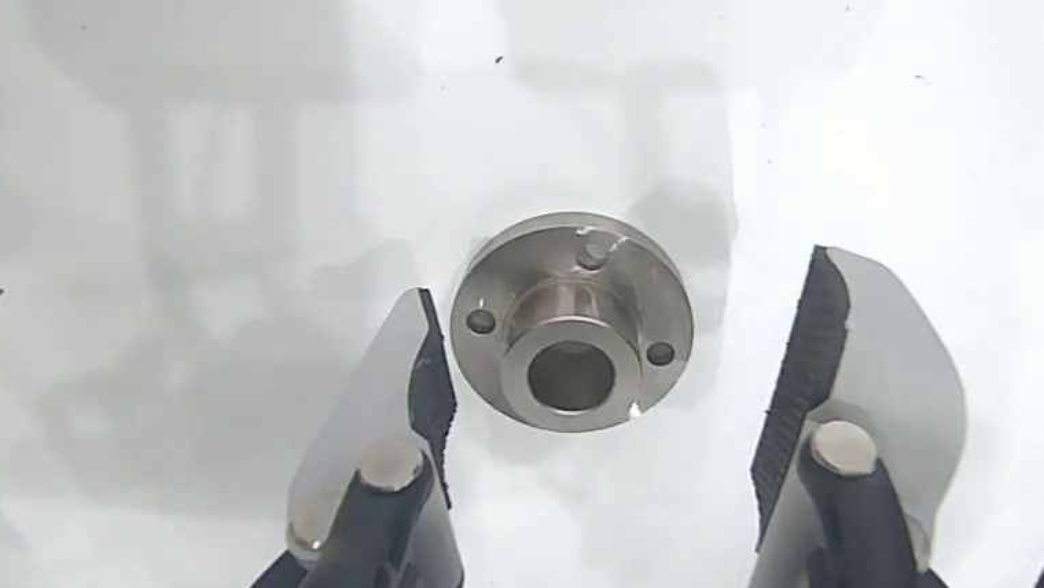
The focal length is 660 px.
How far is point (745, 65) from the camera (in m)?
0.129
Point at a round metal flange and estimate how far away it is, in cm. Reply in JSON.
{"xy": [570, 315], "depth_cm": 13.2}
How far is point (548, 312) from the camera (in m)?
0.134
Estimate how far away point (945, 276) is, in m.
0.153
